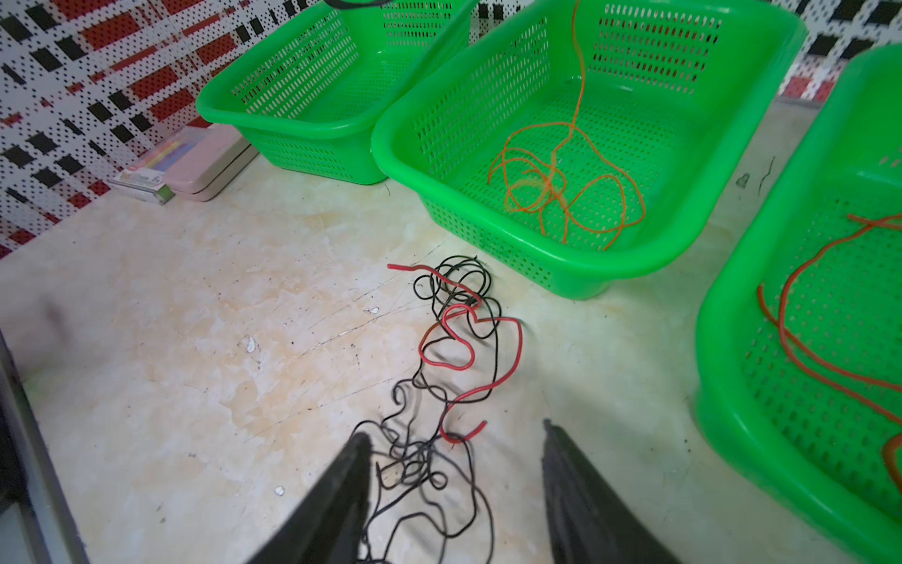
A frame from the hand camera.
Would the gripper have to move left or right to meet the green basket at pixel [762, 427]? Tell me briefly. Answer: Hmm, right.
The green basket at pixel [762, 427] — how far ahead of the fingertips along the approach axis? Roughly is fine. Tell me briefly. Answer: Approximately 3 cm.
